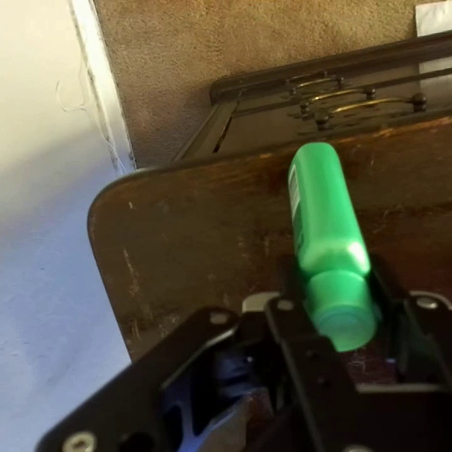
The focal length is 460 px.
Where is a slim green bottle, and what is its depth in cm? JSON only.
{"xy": [324, 207], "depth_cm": 17.2}
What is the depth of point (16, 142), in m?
0.604
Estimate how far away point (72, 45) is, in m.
0.819
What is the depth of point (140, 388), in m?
0.093
